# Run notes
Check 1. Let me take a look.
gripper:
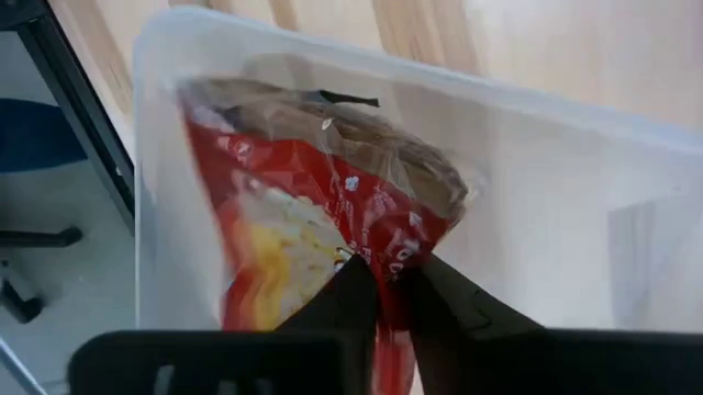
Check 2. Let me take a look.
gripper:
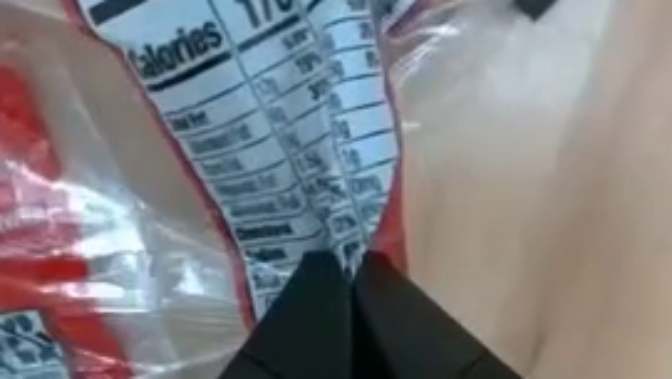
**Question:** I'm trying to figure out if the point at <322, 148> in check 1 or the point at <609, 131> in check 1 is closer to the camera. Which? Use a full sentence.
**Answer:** Of the point at <322, 148> in check 1 and the point at <609, 131> in check 1, the one in front from the camera's view is the point at <322, 148> in check 1.

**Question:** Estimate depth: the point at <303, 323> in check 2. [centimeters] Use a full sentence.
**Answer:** Looking through the camera, the point at <303, 323> in check 2 is about 8.2 cm away.

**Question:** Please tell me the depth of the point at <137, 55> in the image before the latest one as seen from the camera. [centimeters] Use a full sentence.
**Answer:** In camera coordinates, the point at <137, 55> in the image before the latest one has a depth of 15.6 cm.

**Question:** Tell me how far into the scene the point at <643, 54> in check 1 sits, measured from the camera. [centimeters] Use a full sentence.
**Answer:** The camera sees the point at <643, 54> in check 1 at a depth of 13.7 cm.

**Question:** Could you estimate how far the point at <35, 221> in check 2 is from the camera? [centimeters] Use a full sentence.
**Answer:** The distance between the lens and the point at <35, 221> in check 2 is 14.4 cm.

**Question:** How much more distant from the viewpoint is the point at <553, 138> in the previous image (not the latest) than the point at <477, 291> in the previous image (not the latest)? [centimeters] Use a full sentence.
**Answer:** The front-to-back separation from the point at <477, 291> in the previous image (not the latest) back to the point at <553, 138> in the previous image (not the latest) is 8.2 cm.

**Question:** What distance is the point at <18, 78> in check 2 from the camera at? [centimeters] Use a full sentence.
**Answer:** The photo places the point at <18, 78> in check 2 at a depth of 14.1 cm.

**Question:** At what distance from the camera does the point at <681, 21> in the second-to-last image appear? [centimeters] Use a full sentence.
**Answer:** Along the camera's viewing axis, the point at <681, 21> in the second-to-last image is 13.3 cm out.

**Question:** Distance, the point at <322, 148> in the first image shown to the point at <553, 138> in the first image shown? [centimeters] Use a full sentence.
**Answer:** From the point at <322, 148> in the first image shown to the point at <553, 138> in the first image shown it is 11.2 cm.

